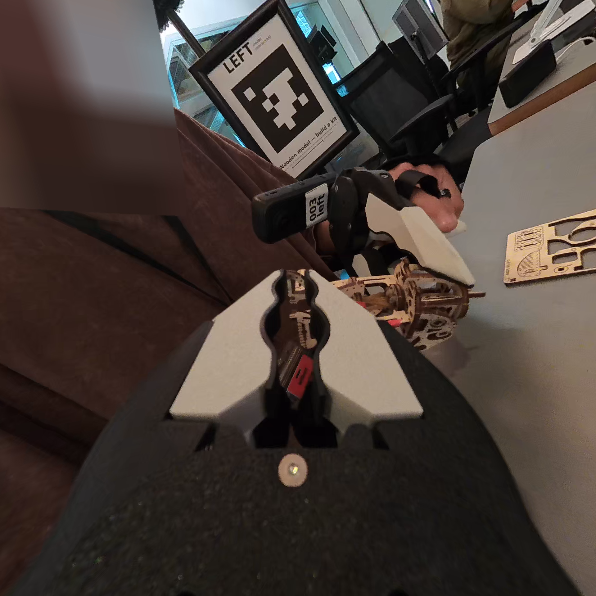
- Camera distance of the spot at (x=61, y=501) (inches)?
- 7.5 in
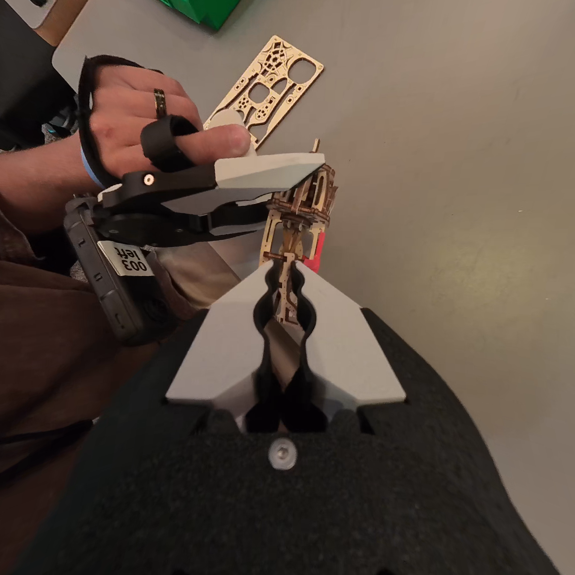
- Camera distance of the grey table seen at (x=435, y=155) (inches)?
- 9.4 in
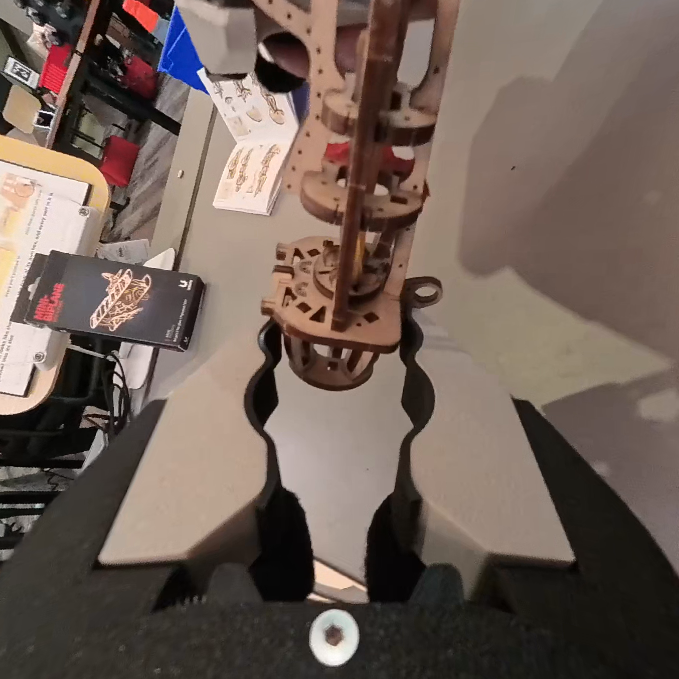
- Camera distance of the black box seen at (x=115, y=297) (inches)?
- 19.1 in
